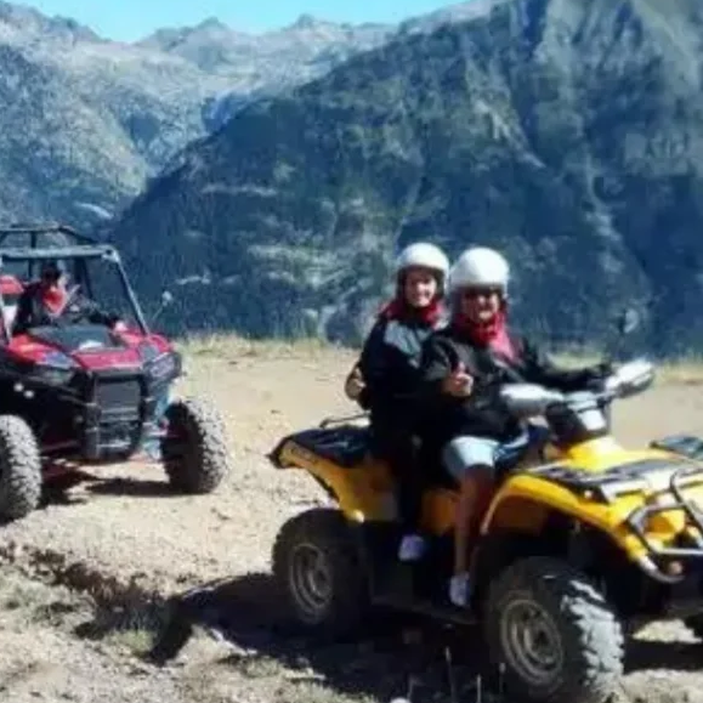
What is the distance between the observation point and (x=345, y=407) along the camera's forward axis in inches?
682

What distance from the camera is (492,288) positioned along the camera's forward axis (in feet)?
25.5

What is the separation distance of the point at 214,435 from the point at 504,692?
528cm

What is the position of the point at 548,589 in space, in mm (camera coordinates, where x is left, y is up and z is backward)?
(-867, -1050, -6953)

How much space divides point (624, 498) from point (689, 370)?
14.3m

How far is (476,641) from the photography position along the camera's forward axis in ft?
26.9

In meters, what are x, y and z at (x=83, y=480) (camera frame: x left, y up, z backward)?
(2.19, -1.05, -12.73)

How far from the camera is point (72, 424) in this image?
1194 cm

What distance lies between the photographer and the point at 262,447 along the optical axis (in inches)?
585

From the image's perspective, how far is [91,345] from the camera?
1200 centimetres

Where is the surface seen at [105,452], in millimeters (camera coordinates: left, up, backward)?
(1851, -757, -11746)

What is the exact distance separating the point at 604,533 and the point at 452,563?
1132mm

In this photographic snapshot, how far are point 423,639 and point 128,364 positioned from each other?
435 cm

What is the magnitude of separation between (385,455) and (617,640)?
183 cm

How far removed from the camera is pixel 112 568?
9.79 metres

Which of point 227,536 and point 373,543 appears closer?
point 373,543

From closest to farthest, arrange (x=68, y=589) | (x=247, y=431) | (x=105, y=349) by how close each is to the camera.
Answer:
(x=68, y=589) < (x=105, y=349) < (x=247, y=431)

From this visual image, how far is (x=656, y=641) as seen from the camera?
8.12 metres

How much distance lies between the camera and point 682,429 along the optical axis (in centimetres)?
1598

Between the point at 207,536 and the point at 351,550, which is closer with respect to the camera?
the point at 351,550

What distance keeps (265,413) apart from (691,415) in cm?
456

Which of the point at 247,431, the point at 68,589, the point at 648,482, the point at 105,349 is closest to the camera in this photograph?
the point at 648,482

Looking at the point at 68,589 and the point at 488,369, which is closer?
the point at 488,369
